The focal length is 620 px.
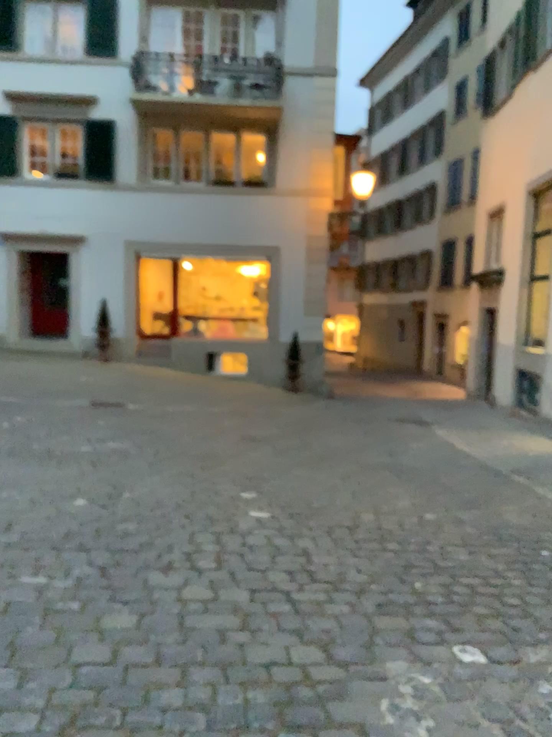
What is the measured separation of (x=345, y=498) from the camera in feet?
16.0

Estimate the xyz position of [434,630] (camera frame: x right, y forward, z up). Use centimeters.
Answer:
(71, 277, -121)

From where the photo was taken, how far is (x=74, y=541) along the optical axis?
3.44 metres

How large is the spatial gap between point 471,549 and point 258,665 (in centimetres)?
208

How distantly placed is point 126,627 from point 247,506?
195cm

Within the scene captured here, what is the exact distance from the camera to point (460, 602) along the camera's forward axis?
3117 mm

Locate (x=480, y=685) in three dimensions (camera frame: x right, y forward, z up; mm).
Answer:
(790, 2377, -1248)

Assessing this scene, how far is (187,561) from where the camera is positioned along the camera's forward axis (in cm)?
331

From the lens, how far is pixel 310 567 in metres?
3.40

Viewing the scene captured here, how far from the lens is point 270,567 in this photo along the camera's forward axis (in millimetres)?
3342

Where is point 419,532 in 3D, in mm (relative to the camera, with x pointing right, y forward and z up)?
(991, 4223, -1176)

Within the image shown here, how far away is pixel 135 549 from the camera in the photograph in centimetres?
340

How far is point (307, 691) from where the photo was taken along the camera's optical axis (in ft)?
7.23

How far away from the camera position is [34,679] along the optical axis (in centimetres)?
215

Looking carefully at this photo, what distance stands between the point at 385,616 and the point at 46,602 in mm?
1525
